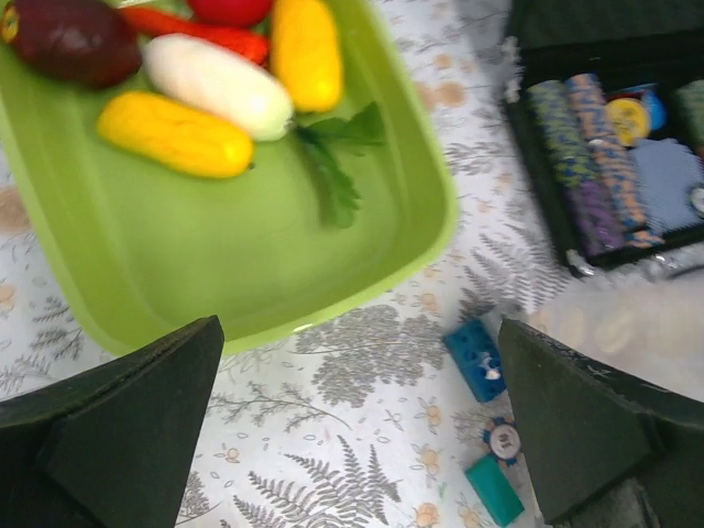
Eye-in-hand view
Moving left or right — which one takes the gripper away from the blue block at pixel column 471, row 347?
left
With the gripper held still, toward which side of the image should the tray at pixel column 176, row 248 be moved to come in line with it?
right
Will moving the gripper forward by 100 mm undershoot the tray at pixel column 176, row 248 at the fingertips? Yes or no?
yes
